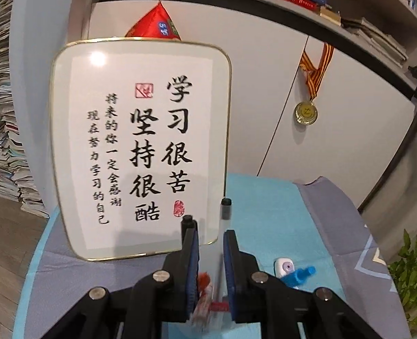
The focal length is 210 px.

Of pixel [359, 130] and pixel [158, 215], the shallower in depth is pixel [158, 215].
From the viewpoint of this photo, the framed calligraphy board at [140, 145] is 20.4 centimetres away.
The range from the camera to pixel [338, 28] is 37.4 centimetres.
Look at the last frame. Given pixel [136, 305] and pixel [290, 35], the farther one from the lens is pixel [290, 35].
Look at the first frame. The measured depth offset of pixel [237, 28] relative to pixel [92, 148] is 20.6 centimetres.
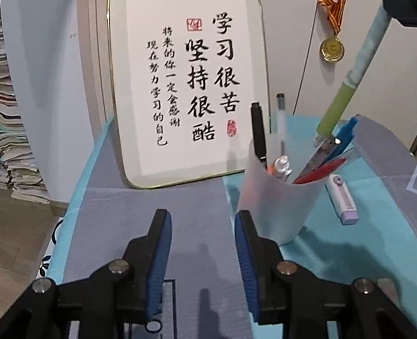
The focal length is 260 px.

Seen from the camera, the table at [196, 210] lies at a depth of 28.7 centimetres.
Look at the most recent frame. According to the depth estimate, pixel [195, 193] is 30.6 centimetres from the camera.
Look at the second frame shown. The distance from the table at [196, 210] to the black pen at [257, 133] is 11.3 centimetres.
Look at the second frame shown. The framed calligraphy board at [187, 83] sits 28.5 centimetres from the camera.
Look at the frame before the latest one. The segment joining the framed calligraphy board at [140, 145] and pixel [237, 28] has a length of 37.1 centimetres.
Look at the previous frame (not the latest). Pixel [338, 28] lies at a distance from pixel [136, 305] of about 63.8 centimetres.
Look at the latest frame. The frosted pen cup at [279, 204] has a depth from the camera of 21.1 centimetres.
